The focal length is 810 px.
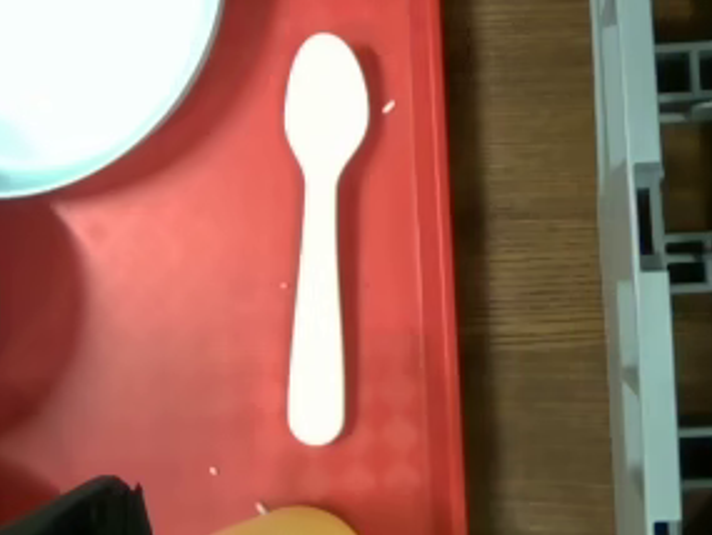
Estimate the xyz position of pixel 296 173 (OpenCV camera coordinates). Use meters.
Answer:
(-0.023, -0.038, 0.338)

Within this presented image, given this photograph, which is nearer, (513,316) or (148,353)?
(513,316)

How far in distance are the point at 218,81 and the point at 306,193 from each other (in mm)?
64

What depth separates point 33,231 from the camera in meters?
0.371

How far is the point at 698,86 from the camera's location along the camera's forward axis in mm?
278

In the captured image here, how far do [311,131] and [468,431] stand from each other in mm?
133

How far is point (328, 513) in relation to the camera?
33.3 centimetres

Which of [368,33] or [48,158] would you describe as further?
[48,158]

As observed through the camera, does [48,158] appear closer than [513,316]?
No

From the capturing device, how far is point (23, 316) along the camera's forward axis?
0.371 metres

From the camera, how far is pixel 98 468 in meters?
0.361

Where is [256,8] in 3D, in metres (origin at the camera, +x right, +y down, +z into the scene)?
(-0.040, -0.107, 0.344)

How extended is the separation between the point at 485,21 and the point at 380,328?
13.0cm

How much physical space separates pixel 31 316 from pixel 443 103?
0.638ft

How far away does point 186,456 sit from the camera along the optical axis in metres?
0.350

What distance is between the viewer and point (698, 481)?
27.9 centimetres

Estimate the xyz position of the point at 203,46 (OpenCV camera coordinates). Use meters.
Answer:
(-0.058, -0.087, 0.330)

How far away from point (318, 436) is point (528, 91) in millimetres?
158

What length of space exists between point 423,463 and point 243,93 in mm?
166

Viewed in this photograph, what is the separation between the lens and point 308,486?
33.5 cm

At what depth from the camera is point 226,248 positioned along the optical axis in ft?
1.136
